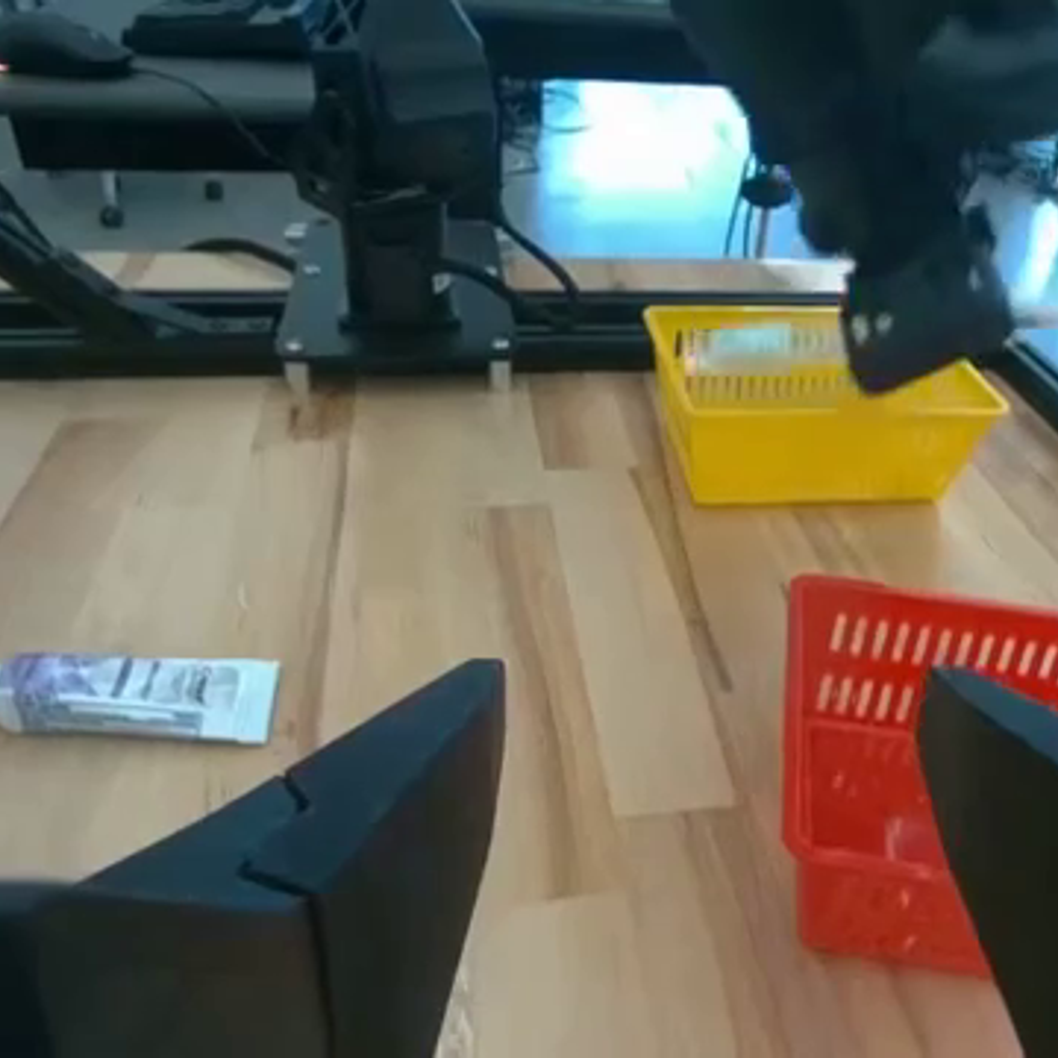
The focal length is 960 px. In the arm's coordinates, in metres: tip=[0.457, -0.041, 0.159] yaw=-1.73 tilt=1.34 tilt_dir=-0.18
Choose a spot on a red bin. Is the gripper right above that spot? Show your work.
Red bin: at (877, 777)
Going straight down, the gripper lands: below the picture
Gap right in the picture ≈ 0.082 m
Gap up in the picture ≈ 0.139 m
Picture right, in the arm's axes = (cos(yaw), sin(yaw)) = (cos(-1.73), sin(-1.73)) = (-0.159, -0.987)
Picture up, in the arm's axes = (-sin(yaw), cos(yaw)) = (0.987, -0.159)
Move = gap right · picture right + gap up · picture up = 0.082 · (-0.159, -0.987) + 0.139 · (0.987, -0.159) = (0.124, -0.103) m
Goal = tip + move = (0.457, -0.041) + (0.124, -0.103) = (0.581, -0.144) m
Length of the move = √(0.124² + (-0.103)²) = 0.161 m
Lined up (within 0.02 m)? 0.161 ≥ 0.02, so no
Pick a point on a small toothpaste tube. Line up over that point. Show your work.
Small toothpaste tube: at (107, 697)
Going straight down, the gripper lands: below the picture
Gap right in the picture ≈ -0.170 m
Gap up in the picture ≈ 0.141 m
Picture right, in the arm's axes = (cos(yaw), sin(yaw)) = (cos(-1.73), sin(-1.73)) = (-0.159, -0.987)
Picture up, in the arm's axes = (-sin(yaw), cos(yaw)) = (0.987, -0.159)
Move = gap right · picture right + gap up · picture up = -0.170 · (-0.159, -0.987) + 0.141 · (0.987, -0.159) = (0.166, 0.145) m
Goal = tip + move = (0.457, -0.041) + (0.166, 0.145) = (0.623, 0.104) m
Length of the move = √(0.166² + 0.145²) = 0.220 m
Lined up to begin with (within 0.02 m)? 0.220 ≥ 0.02, so no
